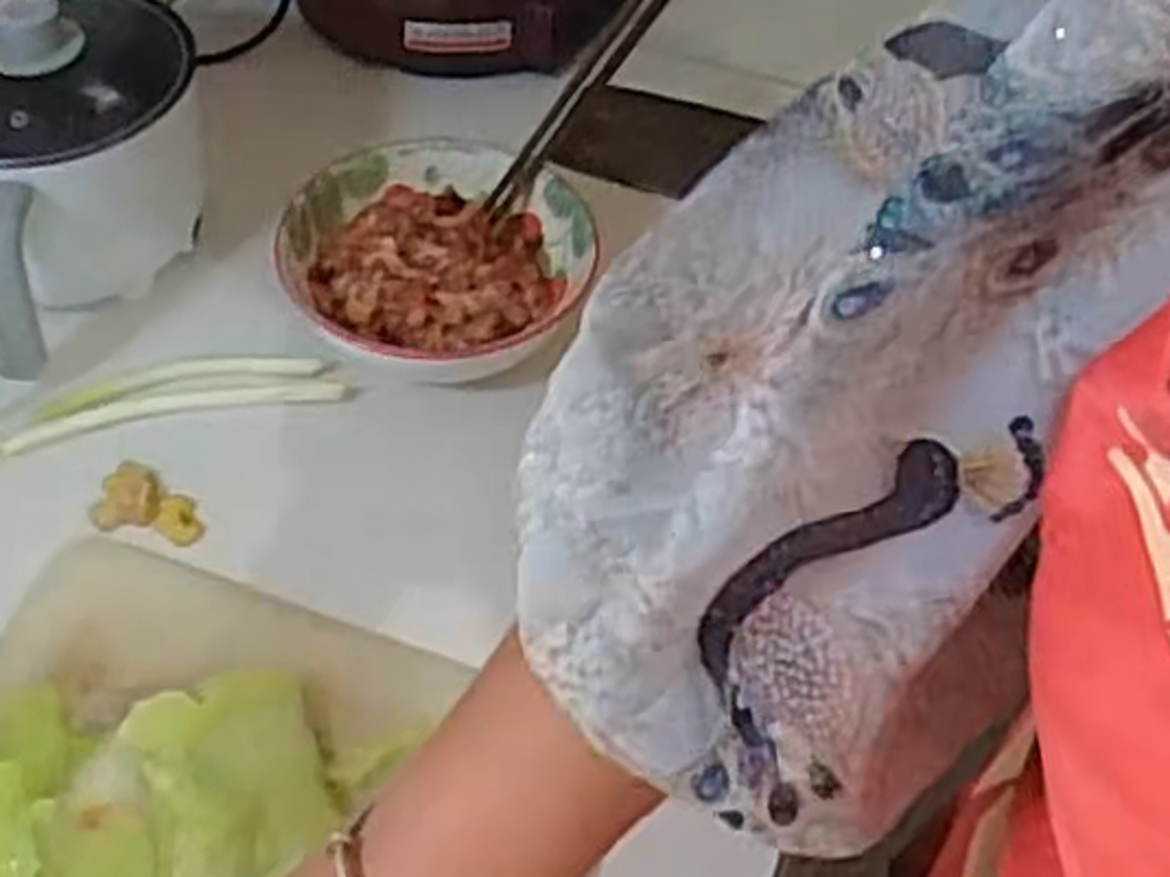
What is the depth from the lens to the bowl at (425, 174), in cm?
80.9
